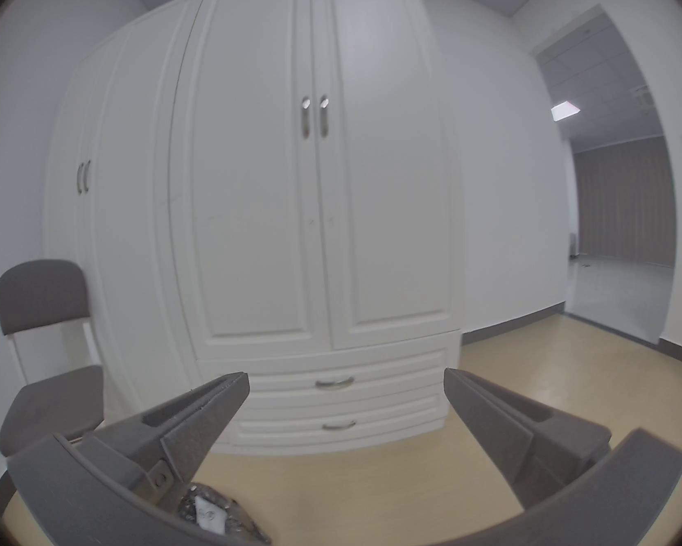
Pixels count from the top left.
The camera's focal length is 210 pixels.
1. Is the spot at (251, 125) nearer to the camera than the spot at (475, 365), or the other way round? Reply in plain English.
The spot at (251, 125).
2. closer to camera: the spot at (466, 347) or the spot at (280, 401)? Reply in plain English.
The spot at (280, 401) is nearer the lens.
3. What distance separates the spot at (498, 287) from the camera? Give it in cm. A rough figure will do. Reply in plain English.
118 cm, roughly.
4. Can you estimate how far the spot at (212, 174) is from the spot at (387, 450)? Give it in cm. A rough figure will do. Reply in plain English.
approx 102 cm
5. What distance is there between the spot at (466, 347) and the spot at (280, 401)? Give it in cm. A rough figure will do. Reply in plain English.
I get 119 cm.
